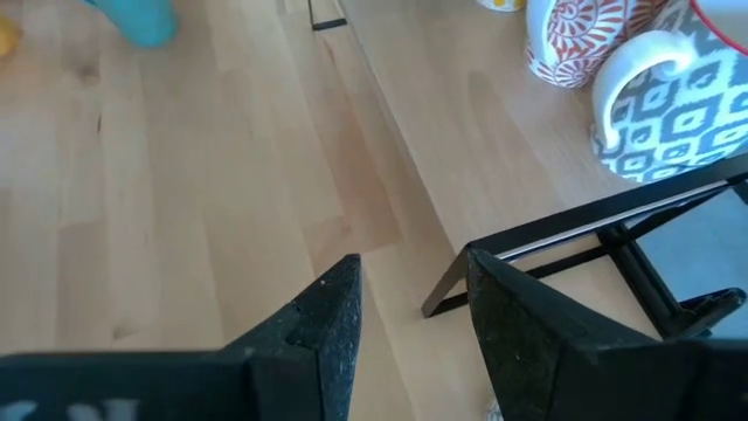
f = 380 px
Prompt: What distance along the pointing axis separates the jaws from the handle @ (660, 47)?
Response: 96 millimetres

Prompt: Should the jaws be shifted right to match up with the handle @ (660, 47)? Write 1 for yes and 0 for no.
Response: 1

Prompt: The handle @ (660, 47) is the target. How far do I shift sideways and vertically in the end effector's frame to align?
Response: right: 122 millimetres and up: 65 millimetres

